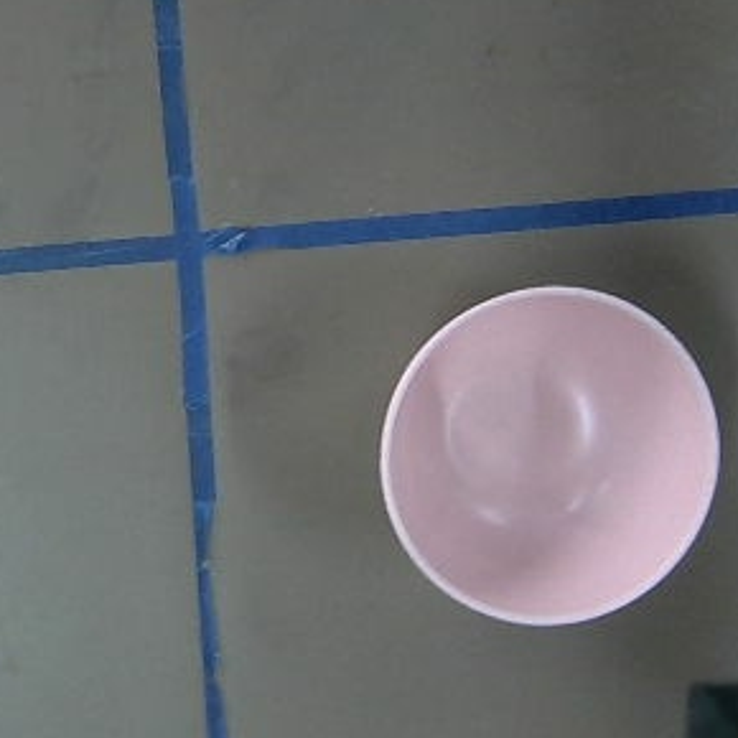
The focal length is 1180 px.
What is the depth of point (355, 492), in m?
0.467
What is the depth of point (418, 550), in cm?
41.5
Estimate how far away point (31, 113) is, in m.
0.451
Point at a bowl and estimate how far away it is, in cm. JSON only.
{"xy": [550, 423], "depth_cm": 46.1}
